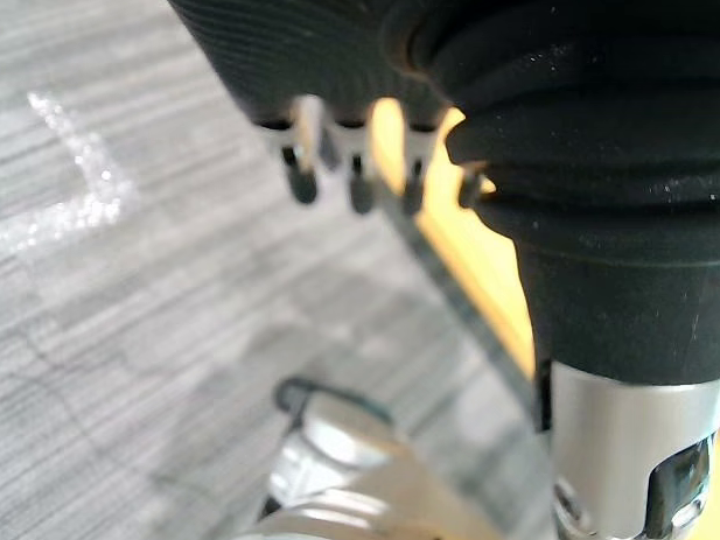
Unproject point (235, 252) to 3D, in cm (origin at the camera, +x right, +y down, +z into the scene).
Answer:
(-19.4, -2.6, 55.3)

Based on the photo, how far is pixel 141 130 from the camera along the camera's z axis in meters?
0.587

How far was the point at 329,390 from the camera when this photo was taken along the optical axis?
0.516 metres

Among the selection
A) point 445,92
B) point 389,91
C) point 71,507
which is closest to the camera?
point 445,92

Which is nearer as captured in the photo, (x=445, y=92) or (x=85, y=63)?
(x=445, y=92)

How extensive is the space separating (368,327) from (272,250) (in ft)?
0.644

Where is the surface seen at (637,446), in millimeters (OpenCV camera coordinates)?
(64, 40, 77)

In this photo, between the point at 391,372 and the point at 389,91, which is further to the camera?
the point at 391,372

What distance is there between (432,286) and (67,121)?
2.094 feet

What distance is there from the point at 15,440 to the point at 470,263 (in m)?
0.593

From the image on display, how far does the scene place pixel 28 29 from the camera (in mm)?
605

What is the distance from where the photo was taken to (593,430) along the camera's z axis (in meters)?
0.081

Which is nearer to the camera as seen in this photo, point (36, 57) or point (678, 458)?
point (678, 458)

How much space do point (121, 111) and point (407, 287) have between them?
54.9 centimetres

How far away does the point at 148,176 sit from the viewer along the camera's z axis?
1.851 ft

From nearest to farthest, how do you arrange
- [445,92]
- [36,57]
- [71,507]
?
1. [445,92]
2. [71,507]
3. [36,57]

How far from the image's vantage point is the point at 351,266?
583 mm

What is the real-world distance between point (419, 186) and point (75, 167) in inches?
23.93

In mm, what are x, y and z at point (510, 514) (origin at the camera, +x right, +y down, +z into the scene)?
(231, 376, 518)

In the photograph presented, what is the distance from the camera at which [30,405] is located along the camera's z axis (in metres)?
0.440

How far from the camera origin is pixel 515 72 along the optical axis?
0.054 m

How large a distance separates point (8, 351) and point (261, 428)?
333 mm

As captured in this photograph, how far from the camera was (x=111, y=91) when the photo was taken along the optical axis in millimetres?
598
